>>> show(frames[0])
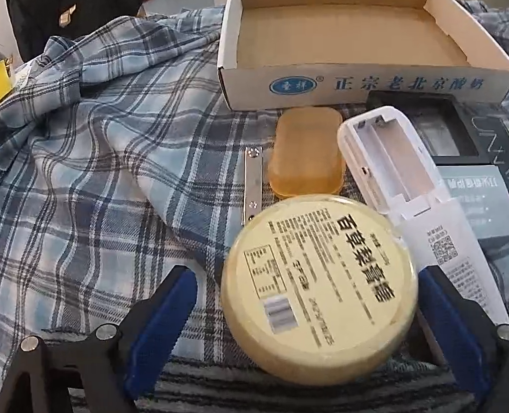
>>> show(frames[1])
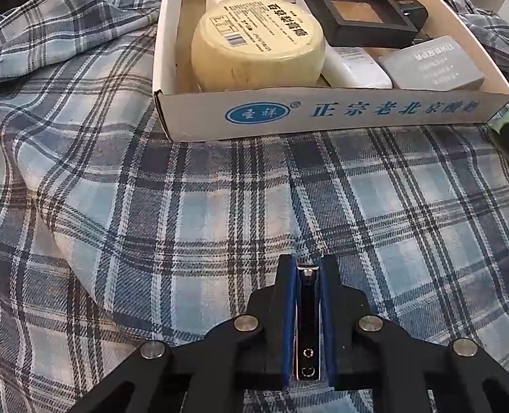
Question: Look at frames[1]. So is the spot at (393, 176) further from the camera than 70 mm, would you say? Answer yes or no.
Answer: yes

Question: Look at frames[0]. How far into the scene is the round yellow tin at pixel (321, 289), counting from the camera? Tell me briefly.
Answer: Close to 93 mm.

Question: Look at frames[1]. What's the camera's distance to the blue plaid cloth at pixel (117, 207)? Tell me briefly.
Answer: It's 143 mm away.

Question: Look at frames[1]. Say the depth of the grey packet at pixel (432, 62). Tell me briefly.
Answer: Depth: 164 mm.

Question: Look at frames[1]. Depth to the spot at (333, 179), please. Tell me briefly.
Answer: Looks like 157 mm.

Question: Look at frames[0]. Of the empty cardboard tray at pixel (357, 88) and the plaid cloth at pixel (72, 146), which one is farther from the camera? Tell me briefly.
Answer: That's the plaid cloth.

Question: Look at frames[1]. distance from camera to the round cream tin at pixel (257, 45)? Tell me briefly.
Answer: It's 128 mm away.

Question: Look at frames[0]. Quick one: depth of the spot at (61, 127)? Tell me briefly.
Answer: About 240 mm.

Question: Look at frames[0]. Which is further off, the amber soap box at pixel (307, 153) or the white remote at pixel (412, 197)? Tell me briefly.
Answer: My answer is the amber soap box.

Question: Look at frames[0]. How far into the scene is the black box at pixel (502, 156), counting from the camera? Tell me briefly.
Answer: Approximately 146 mm.

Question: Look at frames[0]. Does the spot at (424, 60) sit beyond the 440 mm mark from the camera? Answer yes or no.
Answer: no

